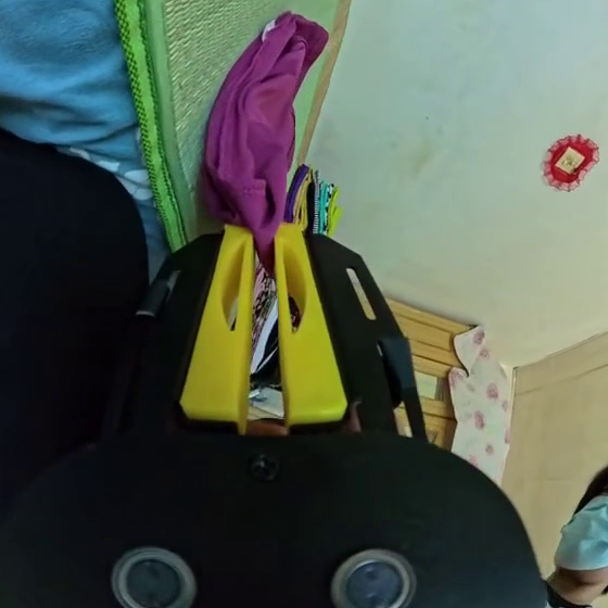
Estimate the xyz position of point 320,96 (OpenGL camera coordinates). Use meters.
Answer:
(0.084, 0.774, -0.979)

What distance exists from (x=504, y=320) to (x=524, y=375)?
1366mm

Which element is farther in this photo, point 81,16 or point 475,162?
point 475,162

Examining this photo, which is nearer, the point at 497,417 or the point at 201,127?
the point at 201,127

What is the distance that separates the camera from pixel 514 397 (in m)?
3.097

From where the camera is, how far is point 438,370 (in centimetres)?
228.8

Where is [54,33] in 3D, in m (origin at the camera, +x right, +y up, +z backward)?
(-0.111, 0.116, -0.069)

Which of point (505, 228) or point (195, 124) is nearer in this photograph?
point (195, 124)

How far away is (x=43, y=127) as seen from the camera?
119 mm

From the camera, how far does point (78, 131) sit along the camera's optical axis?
124 mm

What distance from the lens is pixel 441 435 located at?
214.5cm

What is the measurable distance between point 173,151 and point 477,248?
195.0 centimetres

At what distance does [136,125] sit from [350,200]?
1.650 meters

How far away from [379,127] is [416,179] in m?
0.349

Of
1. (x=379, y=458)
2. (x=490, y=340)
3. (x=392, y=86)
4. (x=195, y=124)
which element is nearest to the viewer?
(x=379, y=458)

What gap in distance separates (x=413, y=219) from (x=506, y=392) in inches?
72.67

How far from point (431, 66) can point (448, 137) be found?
34.1cm

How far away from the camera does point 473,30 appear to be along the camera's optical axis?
0.719m

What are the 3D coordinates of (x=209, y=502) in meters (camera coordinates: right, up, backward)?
(-0.016, -0.037, -0.049)

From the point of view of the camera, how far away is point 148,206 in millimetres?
199

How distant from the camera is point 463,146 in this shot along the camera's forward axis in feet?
3.837

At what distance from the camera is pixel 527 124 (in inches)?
38.27

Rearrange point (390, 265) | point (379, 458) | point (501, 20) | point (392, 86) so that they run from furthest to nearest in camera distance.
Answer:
point (390, 265)
point (392, 86)
point (501, 20)
point (379, 458)
